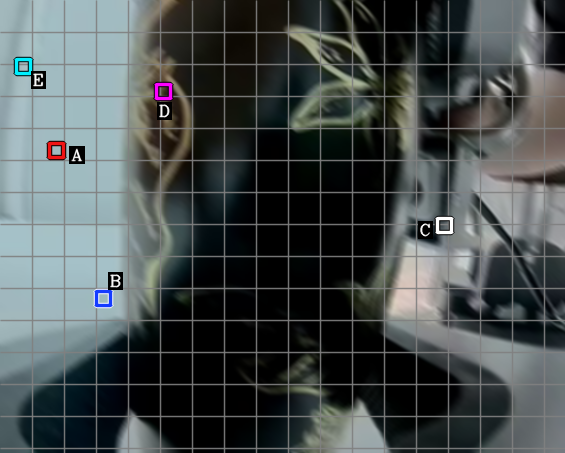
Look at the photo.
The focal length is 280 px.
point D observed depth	0.06 m
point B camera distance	0.26 m
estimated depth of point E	0.34 m
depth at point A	0.42 m
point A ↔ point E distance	0.18 m
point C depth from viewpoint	0.12 m
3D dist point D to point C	0.12 m
